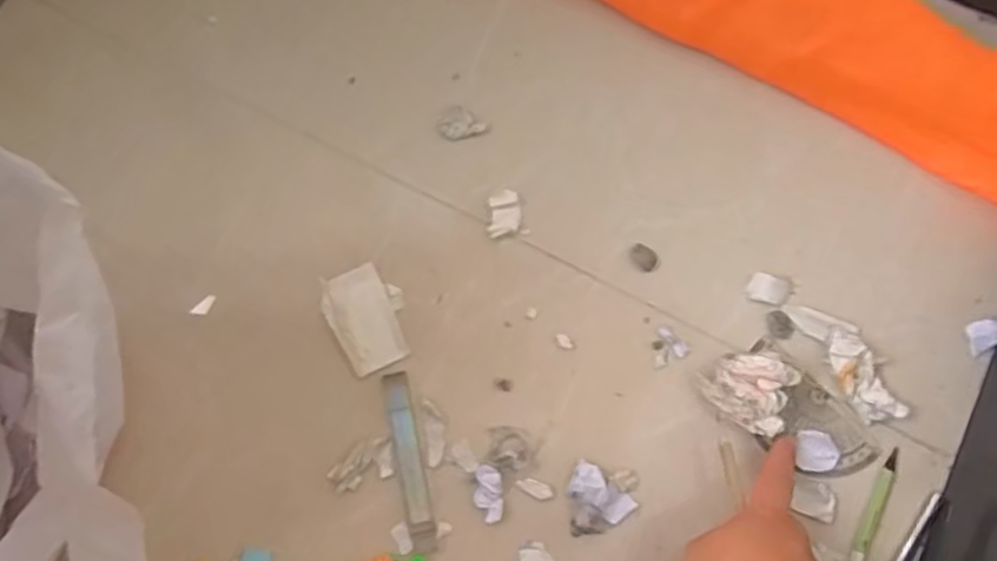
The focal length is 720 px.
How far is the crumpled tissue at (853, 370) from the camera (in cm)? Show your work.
Edges: (807, 306), (891, 419)
Physical size ≈ 9.0 cm
Size in the image = √((891 − 807)² + (419 − 306)²) = 141 px
Distance = focal length × physical size / size in the image = 720 × 9.0 / 141 = 46.0 cm
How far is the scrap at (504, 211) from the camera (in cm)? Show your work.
Edges: (504, 189), (504, 236)
Physical size ≈ 3.2 cm
Size in the image = 236 − 189 = 47 px
Distance = focal length × physical size / size in the image = 720 × 3.2 / 47 = 49.0 cm
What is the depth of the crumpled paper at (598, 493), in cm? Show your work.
Edges: (581, 459), (581, 536)
Physical size ≈ 4.7 cm
Size in the image = 536 − 459 = 77 px
Distance = focal length × physical size / size in the image = 720 × 4.7 / 77 = 43.9 cm
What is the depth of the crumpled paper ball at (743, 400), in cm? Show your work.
Edges: (697, 380), (801, 380)
Physical size ≈ 6.4 cm
Size in the image = 801 − 697 = 104 px
Distance = focal length × physical size / size in the image = 720 × 6.4 / 104 = 44.3 cm
